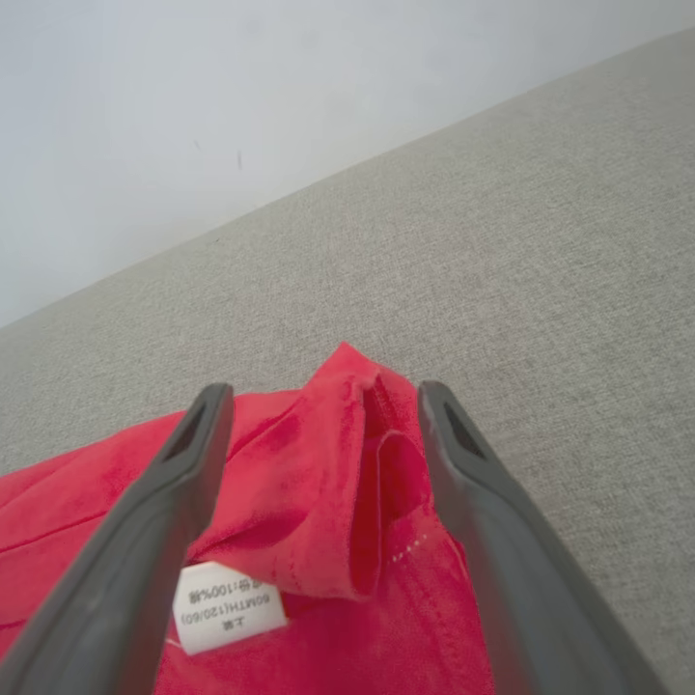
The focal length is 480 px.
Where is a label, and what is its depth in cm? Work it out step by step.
Pixel: (228, 606)
Edge pixels: (215, 563), (235, 641)
Size in the image = √((235 - 215)² + (641 - 563)²) = 81 px
Actual size ≈ 2.0 cm
Depth = focal length · actual size / size in the image = 480 · 2.0 / 81 = 11.9 cm
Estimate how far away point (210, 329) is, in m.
0.241
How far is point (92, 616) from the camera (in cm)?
6.1
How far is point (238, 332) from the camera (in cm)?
22.9
